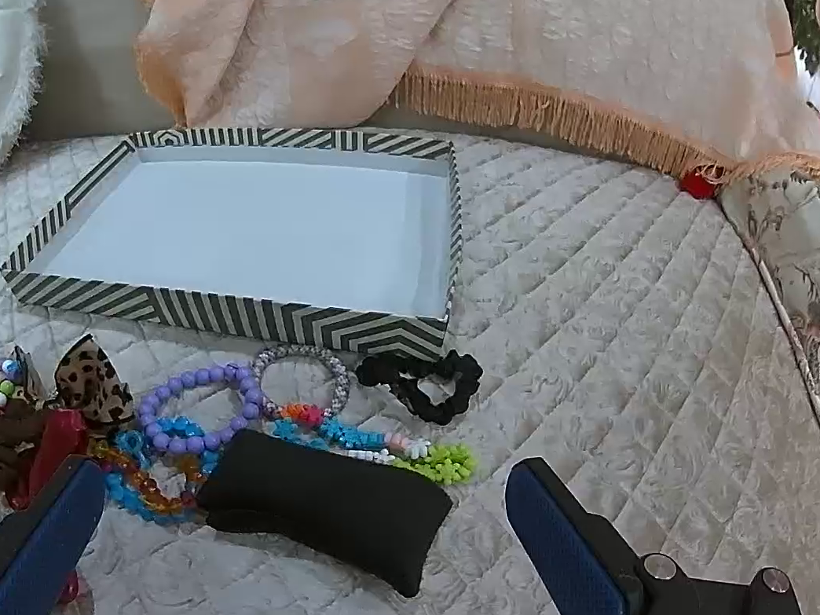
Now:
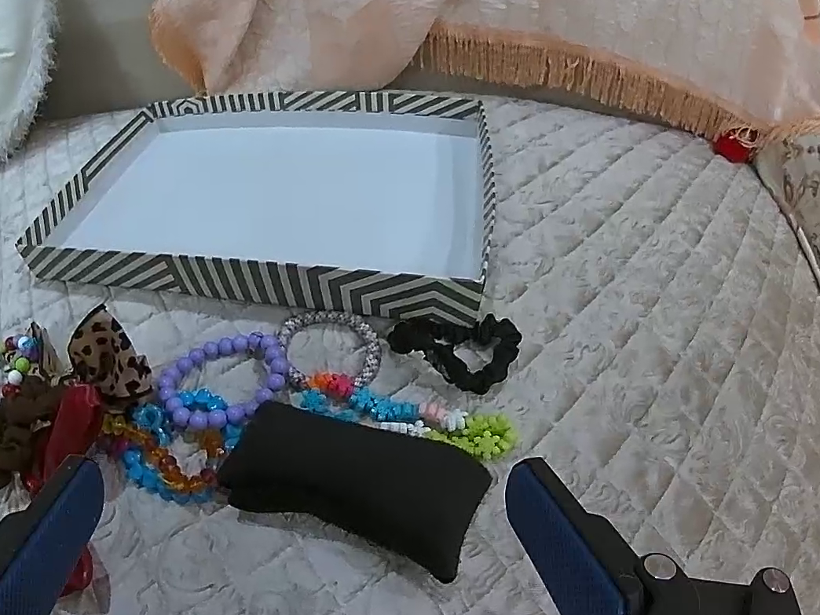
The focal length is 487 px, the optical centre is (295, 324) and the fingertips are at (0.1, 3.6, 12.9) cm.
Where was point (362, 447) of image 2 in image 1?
[332, 472]
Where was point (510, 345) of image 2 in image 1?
[471, 379]
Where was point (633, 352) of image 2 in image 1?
[590, 384]
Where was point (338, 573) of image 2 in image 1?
[308, 589]
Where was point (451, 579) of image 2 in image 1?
[414, 594]
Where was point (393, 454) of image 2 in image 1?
[360, 479]
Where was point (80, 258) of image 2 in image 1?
[63, 286]
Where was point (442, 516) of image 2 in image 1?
[406, 536]
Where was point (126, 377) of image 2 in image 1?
[110, 403]
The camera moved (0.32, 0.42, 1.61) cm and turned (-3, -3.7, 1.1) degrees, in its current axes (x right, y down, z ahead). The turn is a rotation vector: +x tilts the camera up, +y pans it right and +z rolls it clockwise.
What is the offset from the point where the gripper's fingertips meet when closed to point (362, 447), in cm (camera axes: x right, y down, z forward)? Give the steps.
In image 1: (332, 472)
Lens distortion: small
Corrected for the turn = (332, 472) rotated by (3, 3.7, -1.1) degrees = (366, 444)
Parallax in x = 366 − 362 = 4 px, too small to triangulate
Depth by eye ≈ 19.3 cm
Right of the camera = (x − centre x) × depth ÷ focal length = (362 − 295) × 19.3 ÷ 487 = 2.7 cm
Down from the camera = (y − centre y) × depth ÷ focal length = (447 − 324) × 19.3 ÷ 487 = 4.9 cm
From the fingertips = (right, down, depth) − fingertips = (2.7, 4.9, 19.3) − (0.1, 3.6, 12.9) = (2.6, 1.3, 6.4) cm
Between the fingers? no
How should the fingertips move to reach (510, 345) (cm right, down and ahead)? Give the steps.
In image 1: (471, 379)
Lens distortion: small
Corrected for the turn = (471, 379) rotated by (3, 3.7, -1.1) degrees = (507, 351)
Parallax in y = 351 − 345 = 6 px, too small to triangulate
Depth by eye ≈ 23.5 cm
Right of the camera ≈ 11.2 cm
Down from the camera ≈ 1.1 cm
From the fingertips = (right, down, depth) − fingertips = (11.2, 1.1, 23.5) − (0.1, 3.6, 12.9) = (11.1, -2.5, 10.6) cm
Between the fingers? no
